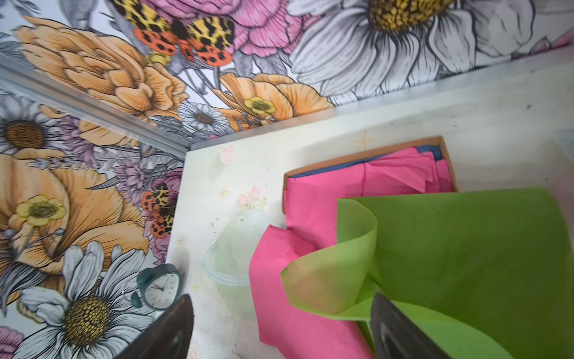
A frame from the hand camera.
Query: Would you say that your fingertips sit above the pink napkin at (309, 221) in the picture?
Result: Nope.
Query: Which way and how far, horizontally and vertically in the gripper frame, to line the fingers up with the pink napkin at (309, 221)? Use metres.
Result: The gripper should go 0.040m to the right and 0.087m down.
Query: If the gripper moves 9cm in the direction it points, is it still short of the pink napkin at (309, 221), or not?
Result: yep
